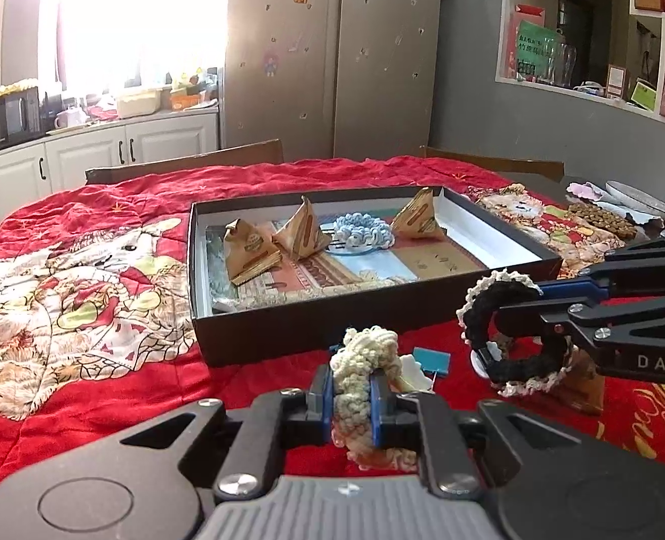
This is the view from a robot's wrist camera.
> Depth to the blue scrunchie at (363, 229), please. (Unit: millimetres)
370
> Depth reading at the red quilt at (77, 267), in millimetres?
345
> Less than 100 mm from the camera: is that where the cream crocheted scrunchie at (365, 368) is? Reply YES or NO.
NO
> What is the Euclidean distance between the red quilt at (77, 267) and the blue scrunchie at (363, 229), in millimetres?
313
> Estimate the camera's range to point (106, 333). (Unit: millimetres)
256
